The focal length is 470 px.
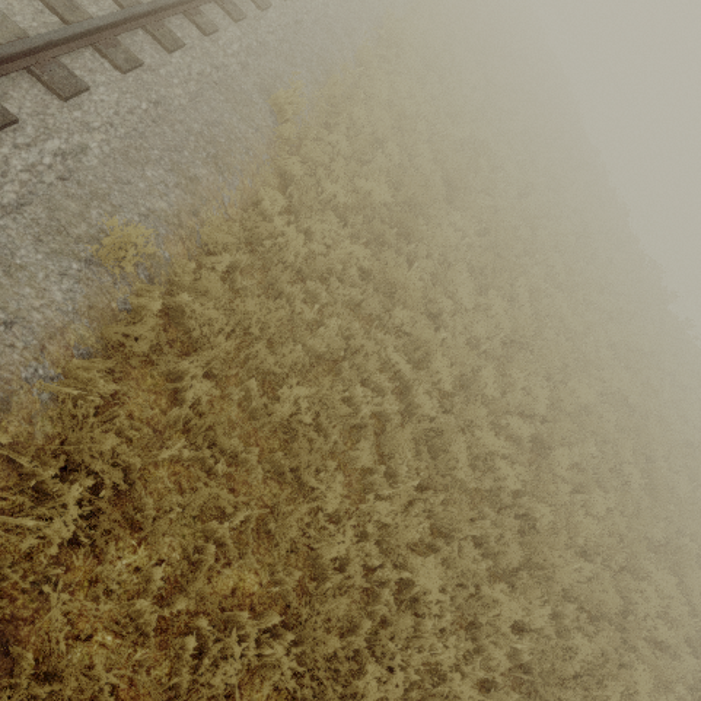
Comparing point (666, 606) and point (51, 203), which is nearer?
point (51, 203)

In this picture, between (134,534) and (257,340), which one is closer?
(134,534)

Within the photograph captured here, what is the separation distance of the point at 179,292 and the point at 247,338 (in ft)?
3.04

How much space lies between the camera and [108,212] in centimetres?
481

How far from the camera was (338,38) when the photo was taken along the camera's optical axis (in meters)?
11.2

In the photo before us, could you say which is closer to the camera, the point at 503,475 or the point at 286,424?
the point at 286,424

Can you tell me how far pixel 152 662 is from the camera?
3.39 metres

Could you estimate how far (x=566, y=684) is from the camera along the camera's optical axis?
5.97 m

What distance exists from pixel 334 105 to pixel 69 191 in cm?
704

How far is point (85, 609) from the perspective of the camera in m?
3.46

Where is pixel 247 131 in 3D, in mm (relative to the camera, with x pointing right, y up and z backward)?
(-1553, 3202, -7150)

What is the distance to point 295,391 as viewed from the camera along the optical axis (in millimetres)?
5227

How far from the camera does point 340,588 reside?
4915 mm

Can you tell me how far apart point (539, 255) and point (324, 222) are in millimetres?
8212

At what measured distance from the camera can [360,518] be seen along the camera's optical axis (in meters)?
5.49

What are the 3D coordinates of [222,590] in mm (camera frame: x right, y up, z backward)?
(-1224, -2292, -4197)

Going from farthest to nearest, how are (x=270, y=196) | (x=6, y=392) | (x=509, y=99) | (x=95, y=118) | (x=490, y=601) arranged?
(x=509, y=99)
(x=270, y=196)
(x=490, y=601)
(x=95, y=118)
(x=6, y=392)

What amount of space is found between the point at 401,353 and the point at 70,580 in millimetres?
5570

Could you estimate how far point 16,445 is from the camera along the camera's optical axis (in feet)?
11.7

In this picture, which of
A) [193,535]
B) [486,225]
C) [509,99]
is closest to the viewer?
[193,535]
